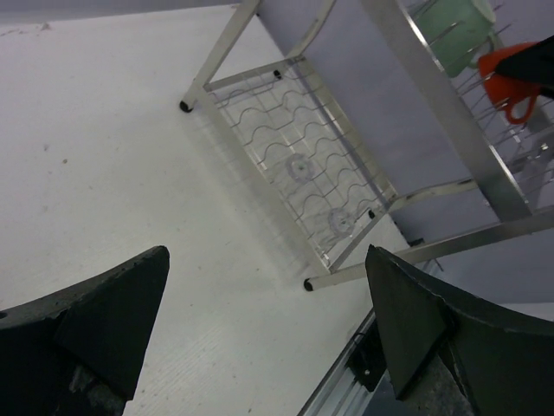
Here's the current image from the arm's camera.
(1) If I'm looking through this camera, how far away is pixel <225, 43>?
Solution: about 18.0 in
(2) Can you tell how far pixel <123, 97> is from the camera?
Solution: about 20.5 in
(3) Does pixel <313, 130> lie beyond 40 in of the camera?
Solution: no
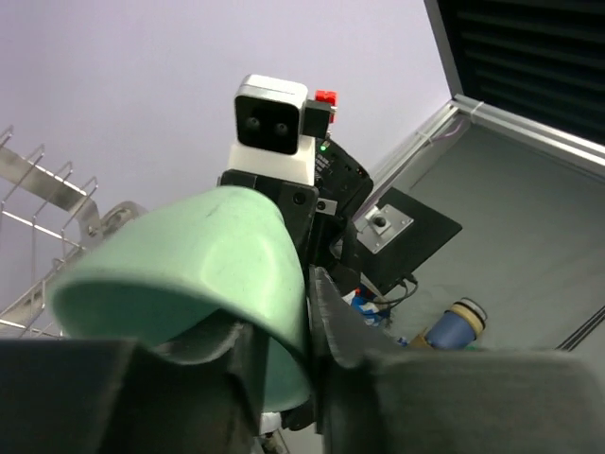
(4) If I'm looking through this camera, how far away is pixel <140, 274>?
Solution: about 3.7 in
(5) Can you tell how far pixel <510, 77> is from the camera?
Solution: about 103.0 in
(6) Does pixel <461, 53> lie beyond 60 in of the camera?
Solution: yes
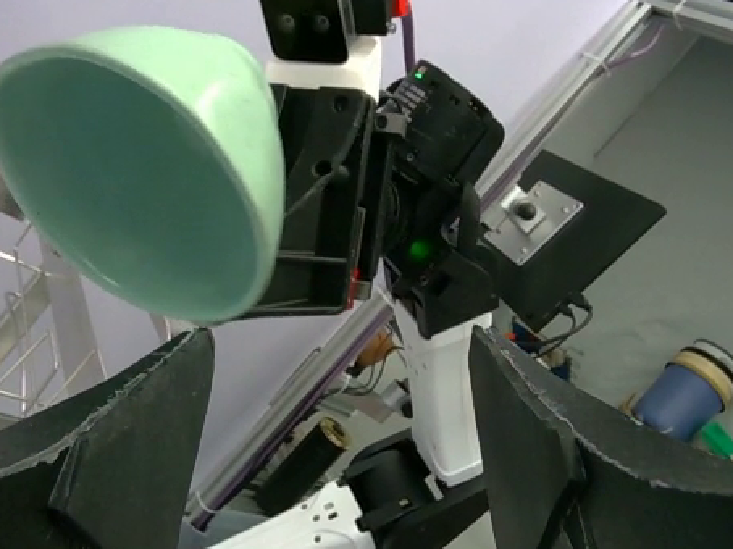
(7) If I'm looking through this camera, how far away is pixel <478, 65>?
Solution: about 28.4 in
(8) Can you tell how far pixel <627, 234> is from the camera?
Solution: about 29.2 in
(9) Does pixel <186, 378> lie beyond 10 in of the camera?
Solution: no
